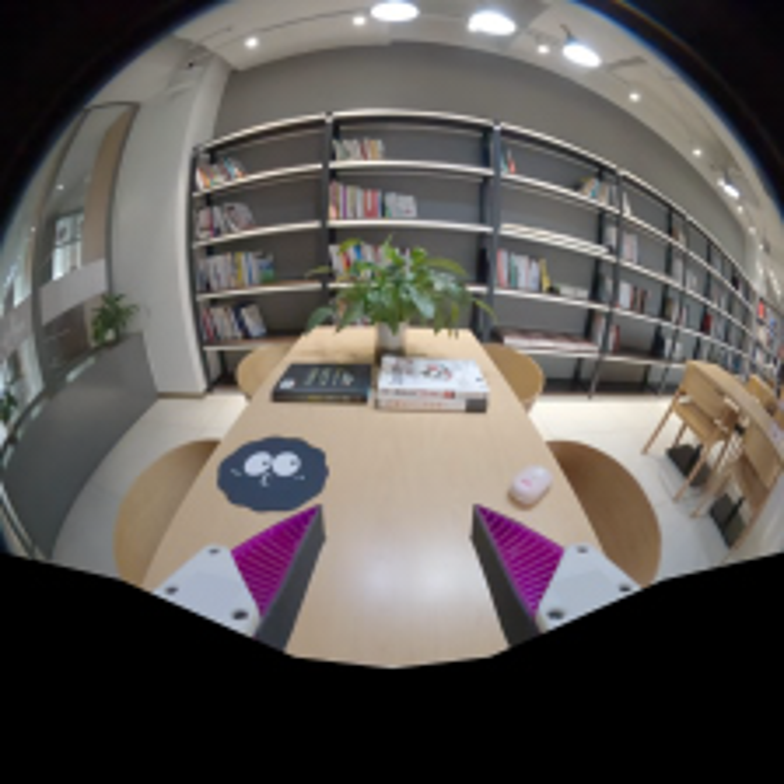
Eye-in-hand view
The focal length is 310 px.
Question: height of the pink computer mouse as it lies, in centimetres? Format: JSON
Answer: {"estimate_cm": 3.3}

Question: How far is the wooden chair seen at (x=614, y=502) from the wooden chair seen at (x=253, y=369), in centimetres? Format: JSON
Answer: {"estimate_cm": 120.3}

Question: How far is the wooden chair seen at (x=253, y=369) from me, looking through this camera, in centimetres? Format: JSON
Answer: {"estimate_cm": 106.3}

